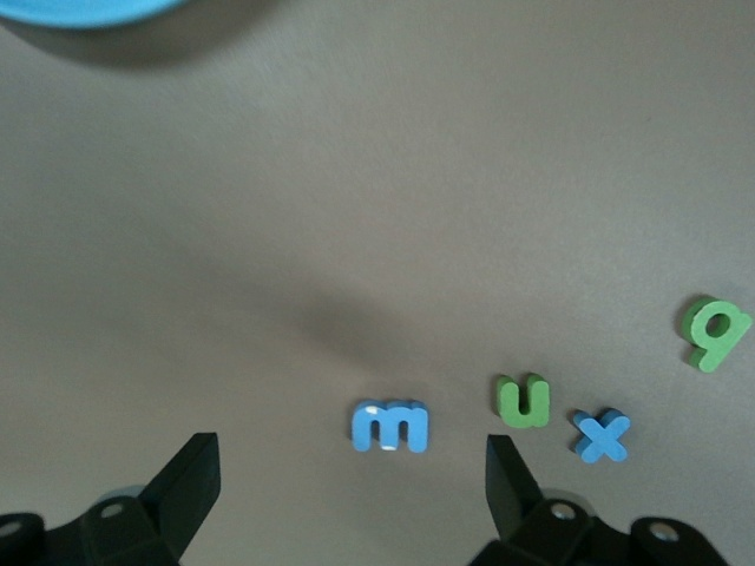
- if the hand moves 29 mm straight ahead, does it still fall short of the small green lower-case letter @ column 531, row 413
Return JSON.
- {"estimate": true}
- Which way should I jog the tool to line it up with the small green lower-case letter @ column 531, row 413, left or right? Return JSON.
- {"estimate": "right"}
